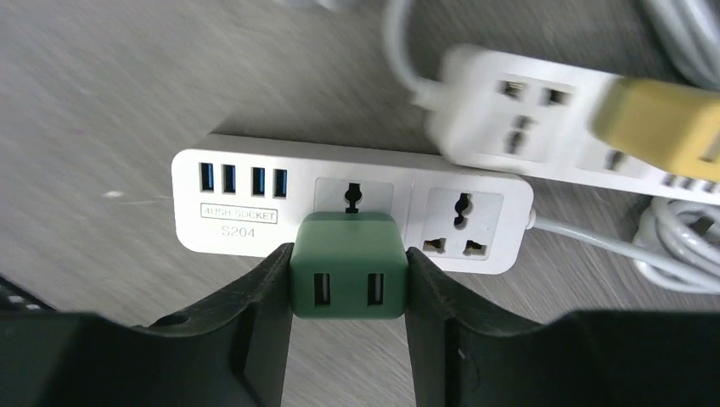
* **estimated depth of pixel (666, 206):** 194 mm
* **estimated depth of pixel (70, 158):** 186 mm
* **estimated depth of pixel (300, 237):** 131 mm
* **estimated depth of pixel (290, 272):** 118 mm
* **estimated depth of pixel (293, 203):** 156 mm
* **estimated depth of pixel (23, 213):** 199 mm
